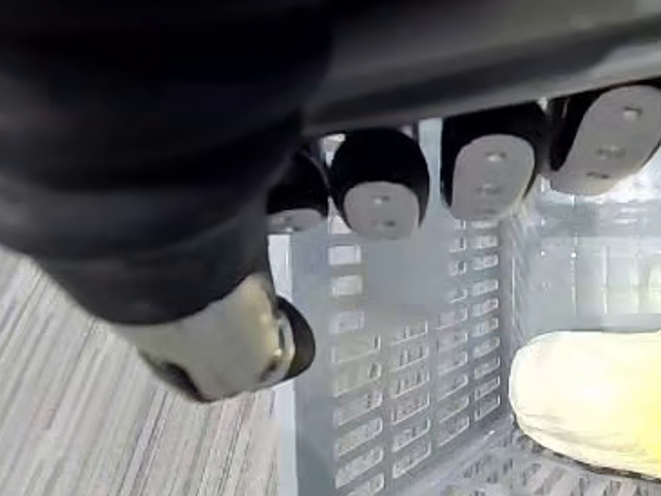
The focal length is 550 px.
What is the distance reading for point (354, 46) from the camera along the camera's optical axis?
0.06 meters

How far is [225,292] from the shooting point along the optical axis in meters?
0.08

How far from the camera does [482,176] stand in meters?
0.09

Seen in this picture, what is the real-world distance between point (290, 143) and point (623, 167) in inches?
2.40

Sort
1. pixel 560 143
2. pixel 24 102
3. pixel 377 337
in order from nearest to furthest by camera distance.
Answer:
pixel 24 102 < pixel 560 143 < pixel 377 337

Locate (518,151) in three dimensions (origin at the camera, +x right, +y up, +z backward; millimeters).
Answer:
(31, 16, -86)

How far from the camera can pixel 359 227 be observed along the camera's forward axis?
112 millimetres

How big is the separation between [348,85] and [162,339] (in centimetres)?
4.6

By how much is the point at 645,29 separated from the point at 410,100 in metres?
0.03

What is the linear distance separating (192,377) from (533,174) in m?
0.07

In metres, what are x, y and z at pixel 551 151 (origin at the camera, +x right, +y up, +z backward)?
(0.039, 0.017, -0.094)

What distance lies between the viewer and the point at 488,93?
0.220 ft

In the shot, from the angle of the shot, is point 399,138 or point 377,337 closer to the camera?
point 399,138

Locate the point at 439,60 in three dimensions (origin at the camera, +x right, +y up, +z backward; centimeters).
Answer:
(1.3, 2.2, -6.4)

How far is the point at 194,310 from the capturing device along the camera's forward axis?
79 millimetres

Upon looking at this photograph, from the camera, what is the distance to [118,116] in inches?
2.09

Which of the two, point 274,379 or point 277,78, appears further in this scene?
point 274,379

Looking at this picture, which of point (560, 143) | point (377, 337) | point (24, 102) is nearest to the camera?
point (24, 102)

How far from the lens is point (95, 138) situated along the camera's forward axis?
2.12 inches

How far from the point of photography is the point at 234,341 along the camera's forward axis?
0.299 feet

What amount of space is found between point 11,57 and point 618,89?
0.07 metres
